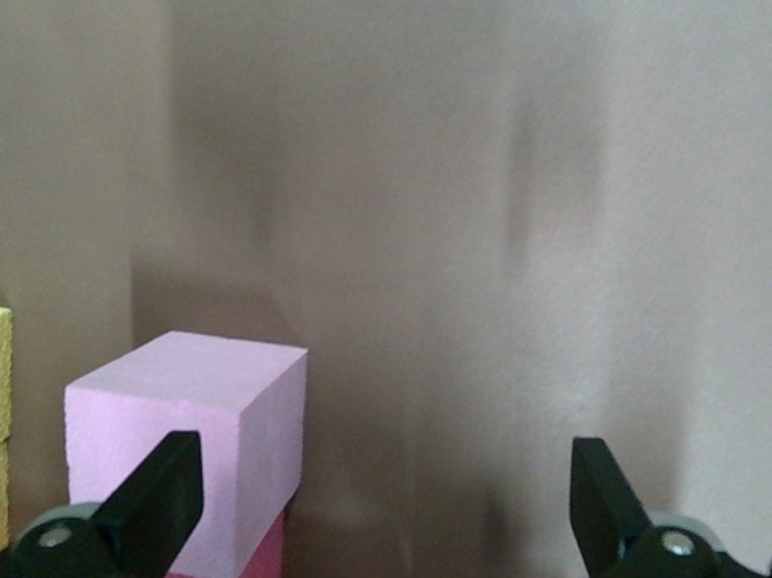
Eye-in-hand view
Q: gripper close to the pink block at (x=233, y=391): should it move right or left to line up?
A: Left
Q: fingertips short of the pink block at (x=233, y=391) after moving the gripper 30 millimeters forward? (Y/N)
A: Y
